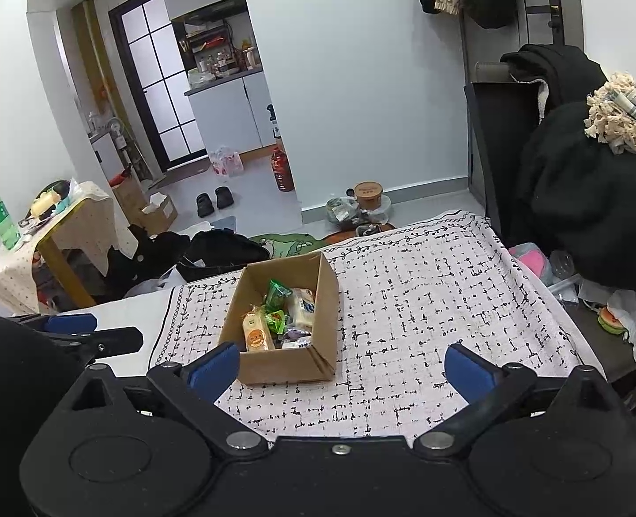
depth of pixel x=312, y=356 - 16.9 in
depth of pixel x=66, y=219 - 30.2 in
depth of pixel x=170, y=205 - 83.3 in
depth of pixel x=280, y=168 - 76.7 in
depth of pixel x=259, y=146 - 104.5 in
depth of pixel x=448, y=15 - 43.3 in
